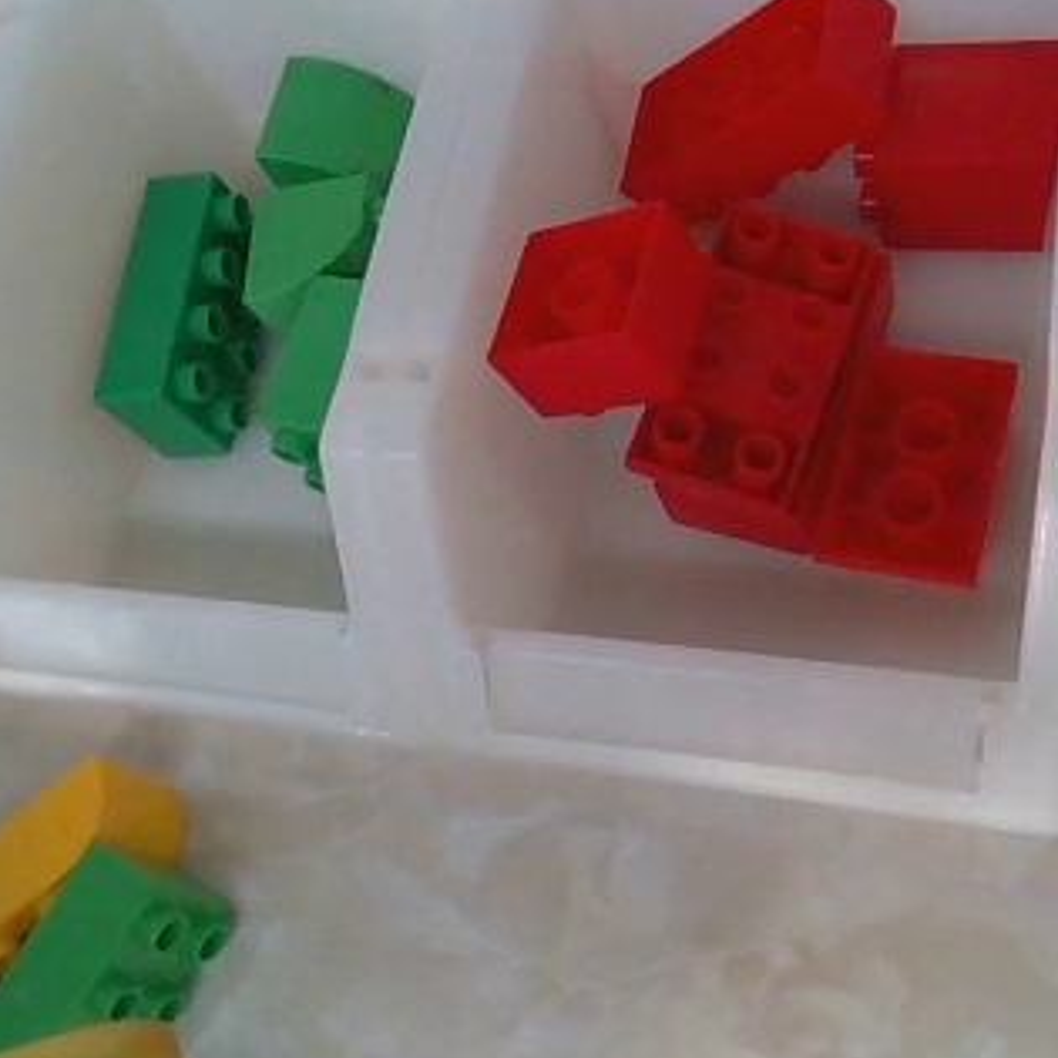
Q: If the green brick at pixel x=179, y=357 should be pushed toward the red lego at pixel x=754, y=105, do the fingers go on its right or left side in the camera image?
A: Left
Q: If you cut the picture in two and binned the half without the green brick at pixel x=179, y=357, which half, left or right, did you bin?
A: Right
